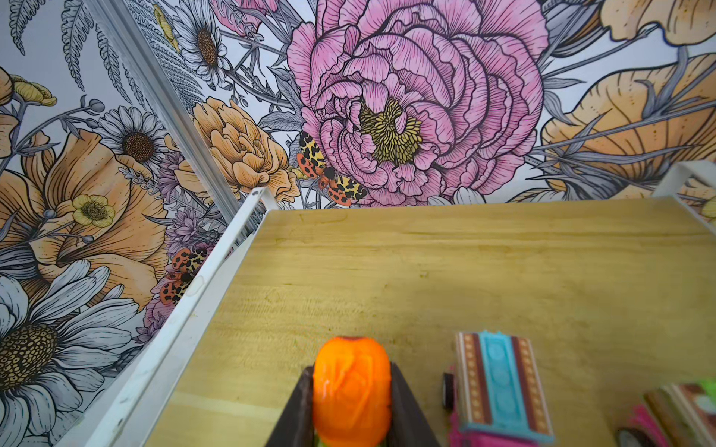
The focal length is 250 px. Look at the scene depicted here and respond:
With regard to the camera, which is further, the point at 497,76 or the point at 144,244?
the point at 144,244

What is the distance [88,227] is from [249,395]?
571 mm

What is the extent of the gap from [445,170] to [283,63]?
11.19 inches

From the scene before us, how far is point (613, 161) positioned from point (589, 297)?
240mm

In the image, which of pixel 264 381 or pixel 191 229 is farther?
pixel 191 229

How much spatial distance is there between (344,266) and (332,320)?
1.41 inches

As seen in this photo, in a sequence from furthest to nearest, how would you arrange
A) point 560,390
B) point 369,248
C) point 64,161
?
point 64,161 → point 369,248 → point 560,390

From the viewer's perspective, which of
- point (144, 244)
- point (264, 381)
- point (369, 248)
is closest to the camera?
point (264, 381)

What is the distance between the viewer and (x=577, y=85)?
24.7cm

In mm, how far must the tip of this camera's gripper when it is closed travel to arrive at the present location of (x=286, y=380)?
48

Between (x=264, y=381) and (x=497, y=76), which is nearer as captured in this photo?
(x=264, y=381)

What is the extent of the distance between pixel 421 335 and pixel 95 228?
0.636 meters

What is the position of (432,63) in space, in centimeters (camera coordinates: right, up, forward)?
(9.4, 18.7, 29.2)

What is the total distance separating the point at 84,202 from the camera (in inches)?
18.15

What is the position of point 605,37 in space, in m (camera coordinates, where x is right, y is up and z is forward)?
(0.222, 0.163, 0.220)

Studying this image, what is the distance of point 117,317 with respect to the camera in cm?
54.2

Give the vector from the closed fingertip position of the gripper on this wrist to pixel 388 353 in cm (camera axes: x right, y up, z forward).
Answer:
(1.9, -0.5, 3.2)

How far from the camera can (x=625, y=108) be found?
24.2 centimetres

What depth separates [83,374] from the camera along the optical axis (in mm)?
508

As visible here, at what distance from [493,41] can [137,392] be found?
14.75 inches

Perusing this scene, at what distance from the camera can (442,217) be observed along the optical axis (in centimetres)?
18.3

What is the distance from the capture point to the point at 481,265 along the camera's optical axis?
152mm

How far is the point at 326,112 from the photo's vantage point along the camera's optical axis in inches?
15.67

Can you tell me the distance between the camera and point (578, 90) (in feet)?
0.818

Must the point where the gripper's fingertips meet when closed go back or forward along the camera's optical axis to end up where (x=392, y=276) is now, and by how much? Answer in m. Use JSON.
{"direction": "forward", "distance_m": 0.063}

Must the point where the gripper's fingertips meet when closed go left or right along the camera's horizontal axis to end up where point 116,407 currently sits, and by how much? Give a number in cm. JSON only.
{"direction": "left", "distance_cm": 9.9}

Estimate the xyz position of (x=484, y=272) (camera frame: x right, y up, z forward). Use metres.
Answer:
(0.078, -0.020, 0.148)
